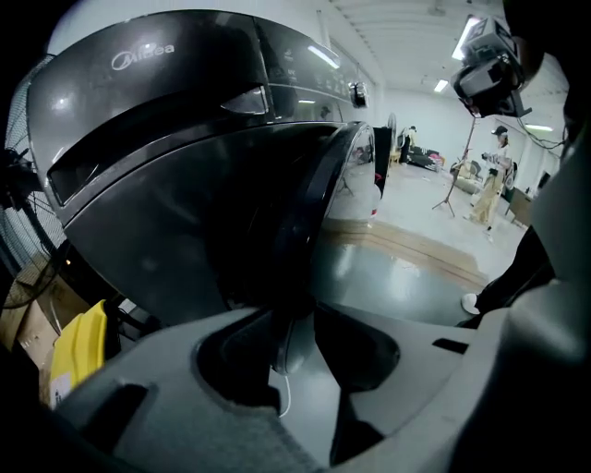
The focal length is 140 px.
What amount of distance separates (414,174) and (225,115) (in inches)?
170.81

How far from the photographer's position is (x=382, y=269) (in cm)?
48.5

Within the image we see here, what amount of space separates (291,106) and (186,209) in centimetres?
14.6

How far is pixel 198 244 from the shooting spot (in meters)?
0.11

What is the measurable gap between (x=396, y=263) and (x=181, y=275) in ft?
2.17

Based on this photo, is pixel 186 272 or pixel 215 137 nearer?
pixel 215 137

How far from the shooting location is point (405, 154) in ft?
10.55

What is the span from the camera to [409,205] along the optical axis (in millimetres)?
1731

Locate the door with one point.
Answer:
(309, 208)

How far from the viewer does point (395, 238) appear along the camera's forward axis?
128.7 centimetres

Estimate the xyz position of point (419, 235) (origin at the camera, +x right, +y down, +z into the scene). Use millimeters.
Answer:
(1417, -3, 1276)

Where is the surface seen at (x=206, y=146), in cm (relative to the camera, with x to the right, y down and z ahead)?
(-6.8, -6.8, 8.6)

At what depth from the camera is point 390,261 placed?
1.674ft

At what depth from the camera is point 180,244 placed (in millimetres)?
101

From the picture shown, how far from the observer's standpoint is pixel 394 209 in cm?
168.3

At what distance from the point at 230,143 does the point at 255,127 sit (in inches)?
1.14

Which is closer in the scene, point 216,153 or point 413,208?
point 216,153

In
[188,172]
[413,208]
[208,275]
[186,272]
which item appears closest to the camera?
[188,172]
